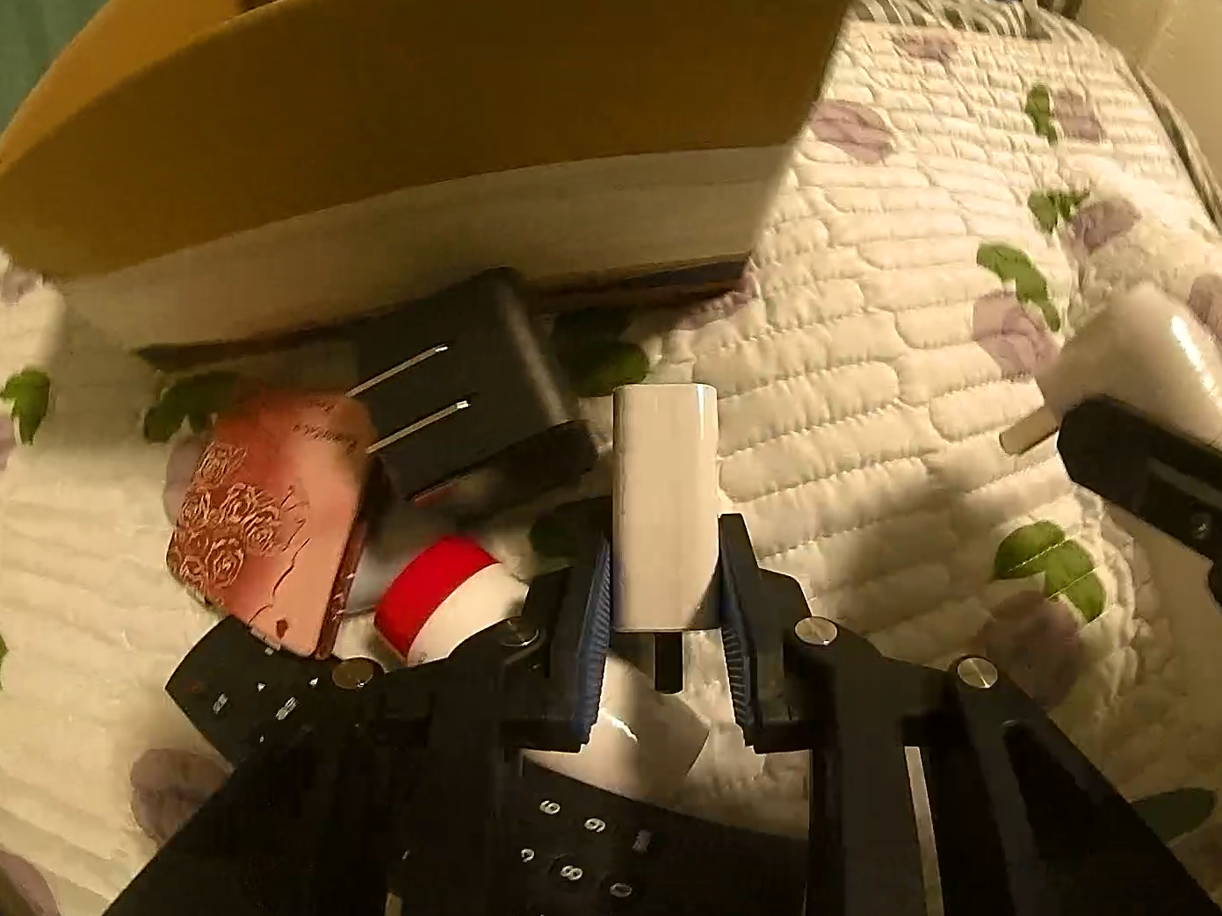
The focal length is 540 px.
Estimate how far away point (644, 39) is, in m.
0.073
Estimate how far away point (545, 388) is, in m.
0.101
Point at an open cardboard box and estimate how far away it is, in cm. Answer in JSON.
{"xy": [417, 83], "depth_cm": 7.0}
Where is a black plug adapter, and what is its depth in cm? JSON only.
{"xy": [473, 397], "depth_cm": 9.8}
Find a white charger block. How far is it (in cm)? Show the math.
Pixel: (668, 496)
Edges: (666, 385), (666, 631)
Apparent size = 631 − 385 = 246 px
Physical size ≈ 5.1 cm
Depth = focal length × physical size / apparent size = 540 × 5.1 / 246 = 11.2 cm
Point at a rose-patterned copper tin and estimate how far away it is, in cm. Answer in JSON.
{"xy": [271, 512], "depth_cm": 10.6}
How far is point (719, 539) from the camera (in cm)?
10.9
